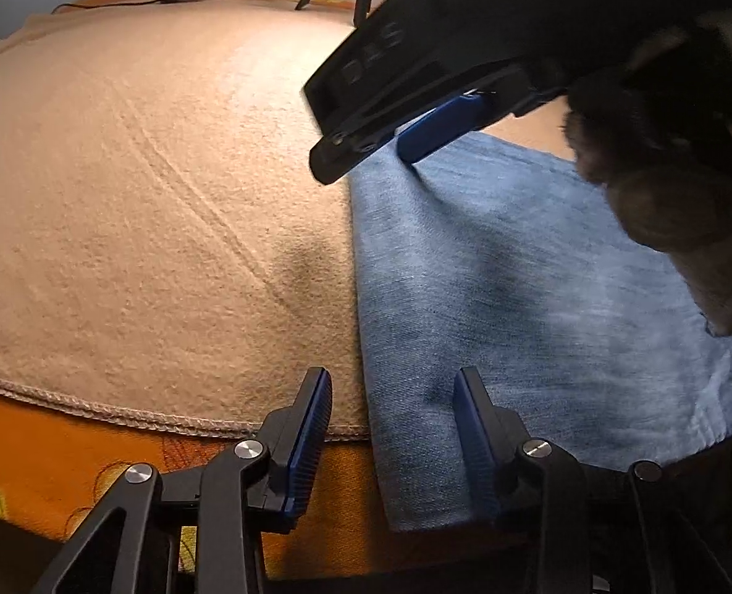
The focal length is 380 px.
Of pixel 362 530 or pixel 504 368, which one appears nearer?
pixel 362 530

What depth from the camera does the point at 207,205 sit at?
171 mm

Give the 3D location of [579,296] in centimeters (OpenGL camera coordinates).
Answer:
(11.3, 0.0, -18.2)

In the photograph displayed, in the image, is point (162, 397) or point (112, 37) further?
point (112, 37)

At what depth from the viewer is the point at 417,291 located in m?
0.150

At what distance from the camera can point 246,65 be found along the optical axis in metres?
0.260

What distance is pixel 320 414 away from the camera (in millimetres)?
109

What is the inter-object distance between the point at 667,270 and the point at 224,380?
0.294m

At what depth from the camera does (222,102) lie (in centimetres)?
22.3

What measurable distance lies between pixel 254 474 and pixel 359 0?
18.15 inches

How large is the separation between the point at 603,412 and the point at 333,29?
0.430m

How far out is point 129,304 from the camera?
0.135 meters

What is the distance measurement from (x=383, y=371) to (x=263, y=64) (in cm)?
27.0

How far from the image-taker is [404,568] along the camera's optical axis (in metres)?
0.110

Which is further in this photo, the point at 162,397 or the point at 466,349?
the point at 466,349

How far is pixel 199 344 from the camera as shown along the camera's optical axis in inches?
5.39

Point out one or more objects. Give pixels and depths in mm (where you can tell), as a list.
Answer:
- pants (524,270): 179 mm
- beige blanket (122,190): 162 mm
- orange patterned sheet (30,461)

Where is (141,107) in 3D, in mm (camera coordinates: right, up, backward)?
(-154, 124, -201)
